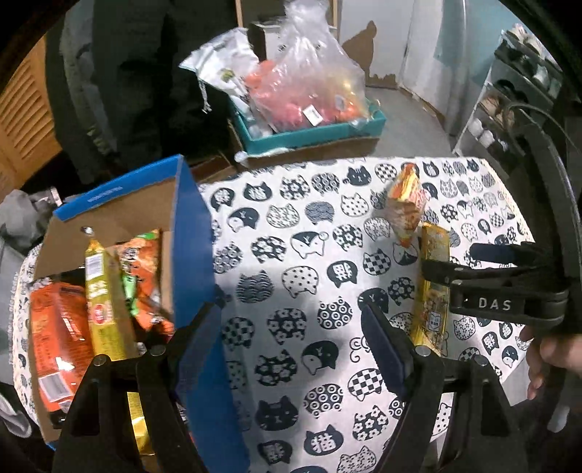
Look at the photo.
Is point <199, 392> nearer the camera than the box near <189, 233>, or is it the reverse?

point <199, 392>

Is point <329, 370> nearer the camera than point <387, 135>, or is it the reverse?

point <329, 370>

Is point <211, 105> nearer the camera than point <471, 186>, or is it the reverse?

point <471, 186>

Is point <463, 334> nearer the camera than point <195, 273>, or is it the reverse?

point <195, 273>

